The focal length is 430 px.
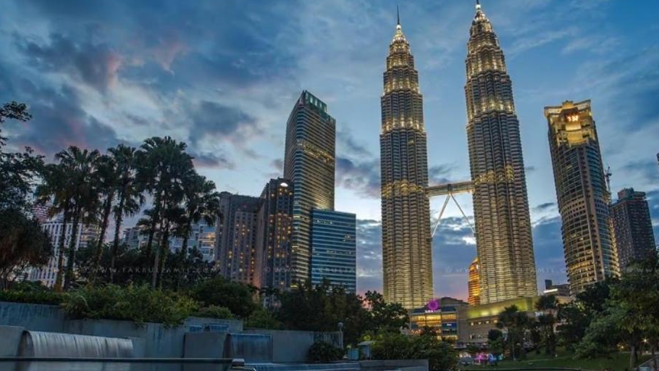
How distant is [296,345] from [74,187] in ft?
66.3

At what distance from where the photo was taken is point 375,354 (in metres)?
29.1

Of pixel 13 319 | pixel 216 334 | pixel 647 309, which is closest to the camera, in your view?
pixel 647 309

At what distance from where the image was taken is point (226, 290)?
1569 inches

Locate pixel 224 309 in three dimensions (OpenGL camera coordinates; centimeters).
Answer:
(-742, -877, -3002)

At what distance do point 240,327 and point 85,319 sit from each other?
10443mm

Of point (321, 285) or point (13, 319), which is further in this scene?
point (321, 285)

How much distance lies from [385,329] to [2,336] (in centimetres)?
3943

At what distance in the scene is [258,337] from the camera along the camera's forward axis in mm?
25277

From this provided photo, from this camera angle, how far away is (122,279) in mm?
53274

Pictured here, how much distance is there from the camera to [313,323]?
48.6 m

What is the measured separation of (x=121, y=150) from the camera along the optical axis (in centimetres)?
3459

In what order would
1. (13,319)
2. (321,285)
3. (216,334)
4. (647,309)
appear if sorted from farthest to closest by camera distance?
(321,285)
(216,334)
(13,319)
(647,309)

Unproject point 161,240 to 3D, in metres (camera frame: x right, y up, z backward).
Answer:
(-14.50, -4.85, -37.26)

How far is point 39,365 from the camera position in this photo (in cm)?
968

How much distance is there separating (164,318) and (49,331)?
5123mm

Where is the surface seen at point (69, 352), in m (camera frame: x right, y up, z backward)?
(-8.66, -5.58, -14.18)

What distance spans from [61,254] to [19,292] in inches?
453

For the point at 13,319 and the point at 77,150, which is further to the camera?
the point at 77,150

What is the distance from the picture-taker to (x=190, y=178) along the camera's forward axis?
3736 cm

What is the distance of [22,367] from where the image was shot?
8.56 metres

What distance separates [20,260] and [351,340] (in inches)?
1363

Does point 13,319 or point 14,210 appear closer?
point 13,319
